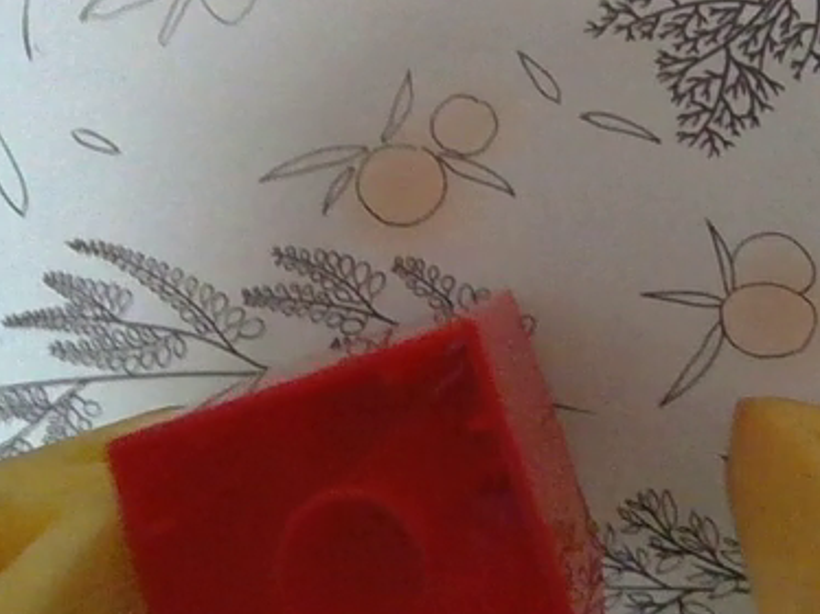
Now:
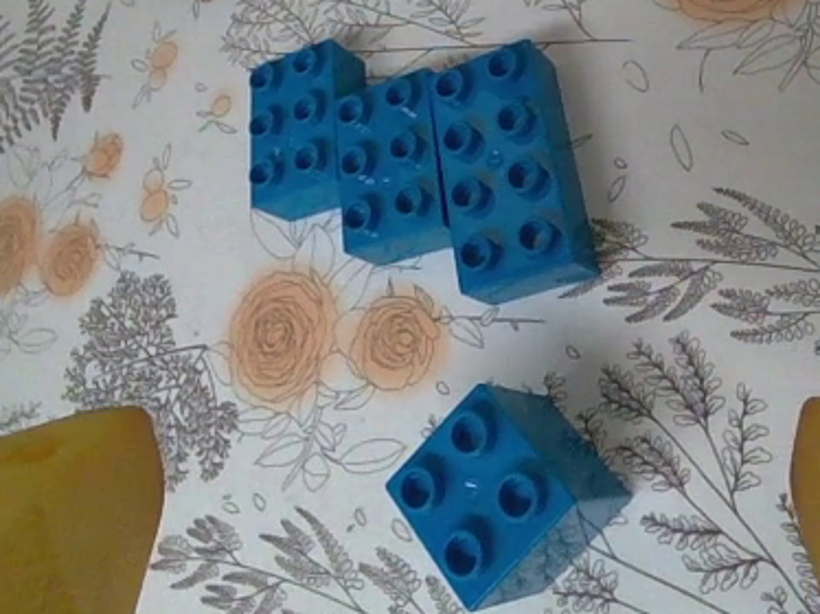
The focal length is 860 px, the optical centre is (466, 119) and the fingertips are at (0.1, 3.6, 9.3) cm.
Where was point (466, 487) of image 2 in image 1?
out of view
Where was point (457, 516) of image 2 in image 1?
out of view
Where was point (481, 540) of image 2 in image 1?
out of view
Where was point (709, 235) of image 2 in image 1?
[70, 333]
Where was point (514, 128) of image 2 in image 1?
out of view
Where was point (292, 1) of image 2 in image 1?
out of view
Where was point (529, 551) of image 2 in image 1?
out of view
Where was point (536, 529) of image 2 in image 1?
out of view
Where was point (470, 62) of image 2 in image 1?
out of view
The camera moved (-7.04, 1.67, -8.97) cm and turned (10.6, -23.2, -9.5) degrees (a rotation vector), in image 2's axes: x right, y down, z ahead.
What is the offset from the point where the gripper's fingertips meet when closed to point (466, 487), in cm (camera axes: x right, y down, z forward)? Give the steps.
Same point in image 1: out of view, so can't triangulate
Depth ≈ 17.6 cm
Right of the camera = (x − centre x) × depth / focal length = (466 − 466) × 17.6 / 860 = 0.0 cm
Down from the camera = (y − centre y) × depth / focal length = (487 − 119) × 17.6 / 860 = 7.5 cm
From the fingertips = (right, down, depth) − fingertips = (0.0, 7.5, 17.6) − (0.1, 3.6, 9.3) = (-0.1, 3.9, 8.3) cm
Between the fingers? no
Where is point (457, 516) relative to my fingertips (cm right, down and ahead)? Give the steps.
Same point in image 1: out of view, so can't triangulate
Depth ≈ 17.5 cm
Right of the camera = (x − centre x) × depth / focal length = (457 − 466) × 17.5 / 860 = -0.2 cm
Down from the camera = (y − centre y) × depth / focal length = (516 − 119) × 17.5 / 860 = 8.1 cm
From the fingertips = (right, down, depth) − fingertips = (-0.2, 8.1, 17.5) − (0.1, 3.6, 9.3) = (-0.3, 4.5, 8.2) cm
Between the fingers? no
